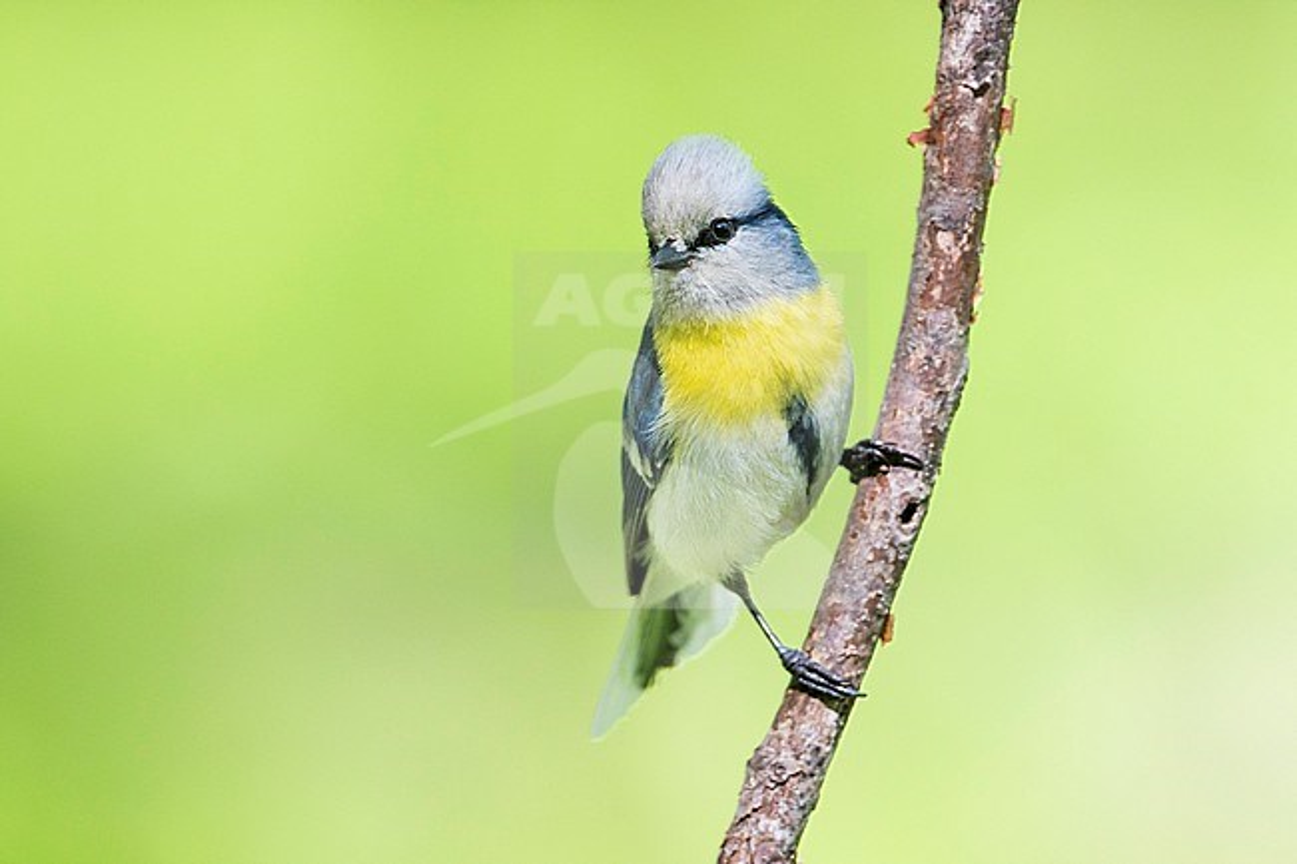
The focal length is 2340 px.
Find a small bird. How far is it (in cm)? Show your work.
Pixel: (725, 418)
Edge pixels: (599, 735), (743, 154)
Size in the image = √((743 - 599)² + (735 - 154)²) = 599 px
True size ≈ 10.5 cm
Distance from the camera = focal length × true size / size in the image = 2340 × 10.5 / 599 = 41.0 cm
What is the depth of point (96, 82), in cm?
55.7
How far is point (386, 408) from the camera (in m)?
0.519
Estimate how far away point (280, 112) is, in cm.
54.9
